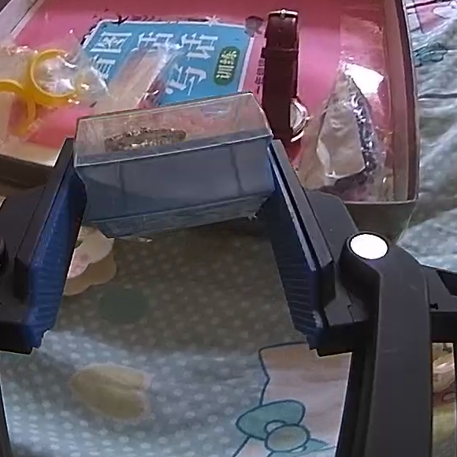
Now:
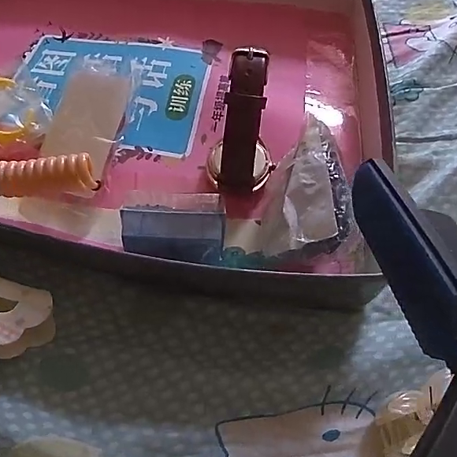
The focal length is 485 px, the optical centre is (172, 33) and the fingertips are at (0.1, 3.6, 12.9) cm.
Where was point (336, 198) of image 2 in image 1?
[362, 139]
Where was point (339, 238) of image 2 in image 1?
[365, 172]
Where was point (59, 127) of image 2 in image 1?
[115, 93]
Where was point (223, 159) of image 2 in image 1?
[263, 109]
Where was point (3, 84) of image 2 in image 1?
[55, 55]
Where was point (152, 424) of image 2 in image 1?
[201, 349]
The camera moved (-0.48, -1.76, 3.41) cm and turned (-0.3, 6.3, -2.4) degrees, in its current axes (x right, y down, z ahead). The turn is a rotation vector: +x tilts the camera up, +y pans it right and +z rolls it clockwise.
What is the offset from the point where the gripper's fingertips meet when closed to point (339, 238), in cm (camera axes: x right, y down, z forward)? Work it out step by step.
Match in image 1: (365, 172)
Lens distortion: too large to triangulate
Estimated depth ≈ 17.5 cm
Right of the camera ≈ 6.7 cm
Down from the camera ≈ 8.3 cm
From the fingertips = (right, down, depth) - fingertips = (6.7, 8.3, 17.5) - (0.1, 3.6, 12.9) = (6.6, 4.7, 4.6) cm
Between the fingers? no
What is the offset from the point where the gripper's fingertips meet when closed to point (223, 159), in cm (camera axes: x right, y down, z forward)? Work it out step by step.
Match in image 1: (263, 109)
Lens distortion: small
With the camera's turn undone = (263, 109) rotated by (0.3, -6.3, 2.4) degrees = (206, 108)
Parallax in y = 108 - 159 = -51 px
Pixels from centre = 108 - 33 = 75 px
Depth = (focal length * move down - pixels from centre * move ahead) / parallax = (485 * (-1.76) - 75 * 3.41) / (-51) = (-853.6 - 255.75) / (-51) = -1109.35 / (-51) = 21.8 cm
Right of the camera = (x - centre x) * depth / focal length = (223 - 172) * 21.8 / 485 = 2.3 cm
Down from the camera = (y - centre y) * depth / focal length = (159 - 33) * 21.8 / 485 = 5.7 cm
From the fingertips = (right, down, depth) - fingertips = (2.3, 5.7, 21.8) - (0.1, 3.6, 12.9) = (2.2, 2.1, 8.9) cm
Between the fingers? no
